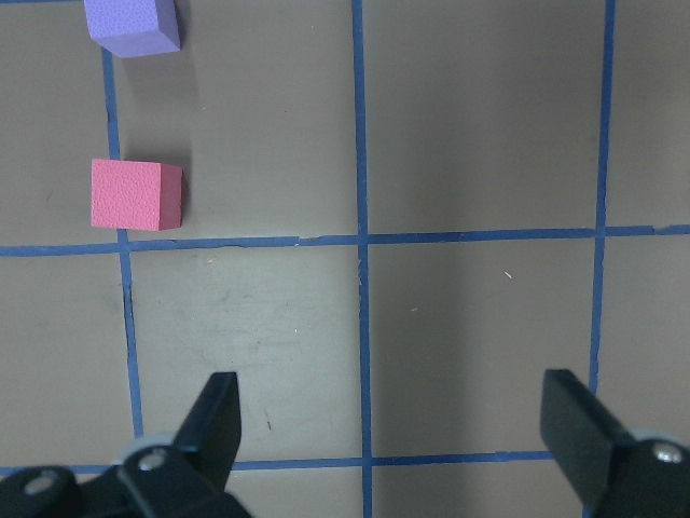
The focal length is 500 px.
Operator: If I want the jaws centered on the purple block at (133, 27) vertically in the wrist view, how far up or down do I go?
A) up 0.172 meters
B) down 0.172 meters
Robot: A
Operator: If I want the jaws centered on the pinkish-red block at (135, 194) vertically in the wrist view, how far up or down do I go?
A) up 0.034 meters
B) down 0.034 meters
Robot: A
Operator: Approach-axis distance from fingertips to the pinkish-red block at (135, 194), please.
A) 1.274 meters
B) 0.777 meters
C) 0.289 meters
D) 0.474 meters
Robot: C
